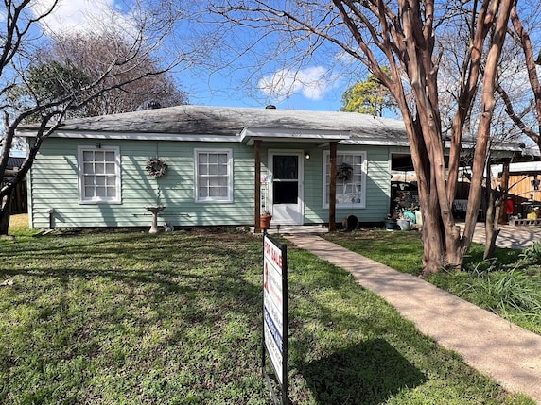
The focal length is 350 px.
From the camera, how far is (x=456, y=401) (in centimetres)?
223

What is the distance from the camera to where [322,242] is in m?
7.80

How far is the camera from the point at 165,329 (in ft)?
10.3

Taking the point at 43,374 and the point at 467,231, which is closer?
the point at 43,374

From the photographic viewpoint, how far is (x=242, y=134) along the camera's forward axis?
29.5ft

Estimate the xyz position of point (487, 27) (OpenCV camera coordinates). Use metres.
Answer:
(2.78, -2.24, 4.61)

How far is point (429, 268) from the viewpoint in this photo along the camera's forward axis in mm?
5057

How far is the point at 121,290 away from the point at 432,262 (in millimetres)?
4171

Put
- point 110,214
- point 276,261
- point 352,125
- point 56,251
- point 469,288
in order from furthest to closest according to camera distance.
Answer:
point 352,125 > point 110,214 > point 56,251 > point 469,288 > point 276,261

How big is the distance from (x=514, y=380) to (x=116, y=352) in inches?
117

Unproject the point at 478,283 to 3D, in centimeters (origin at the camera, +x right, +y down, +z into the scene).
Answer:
(257, 101, 438)

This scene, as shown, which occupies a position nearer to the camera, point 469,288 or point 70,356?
point 70,356

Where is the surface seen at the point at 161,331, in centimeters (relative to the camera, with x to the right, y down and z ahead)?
(-98, 117, 311)

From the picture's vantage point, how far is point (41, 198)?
878 cm

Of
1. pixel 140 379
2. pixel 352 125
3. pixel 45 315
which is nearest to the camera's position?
pixel 140 379

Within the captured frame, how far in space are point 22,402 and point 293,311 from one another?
2308mm

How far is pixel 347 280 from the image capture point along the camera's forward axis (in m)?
4.64

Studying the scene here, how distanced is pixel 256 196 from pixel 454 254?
4831 millimetres

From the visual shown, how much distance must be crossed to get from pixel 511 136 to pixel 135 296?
7452 millimetres

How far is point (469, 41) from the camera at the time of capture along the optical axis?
6.34 meters

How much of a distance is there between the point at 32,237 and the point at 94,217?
1.66 m

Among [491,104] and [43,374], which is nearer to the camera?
[43,374]

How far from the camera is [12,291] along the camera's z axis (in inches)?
150
